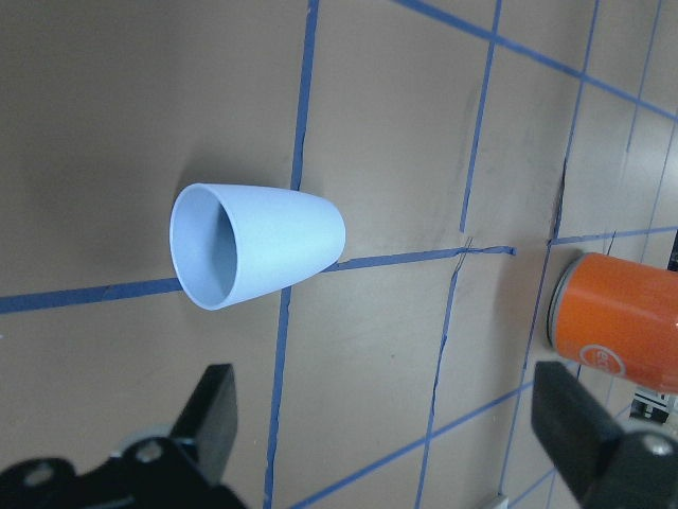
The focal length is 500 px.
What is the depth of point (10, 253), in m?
0.272
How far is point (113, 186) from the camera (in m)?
0.302
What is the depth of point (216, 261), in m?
0.344
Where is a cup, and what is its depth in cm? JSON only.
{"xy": [257, 246], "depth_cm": 29.2}
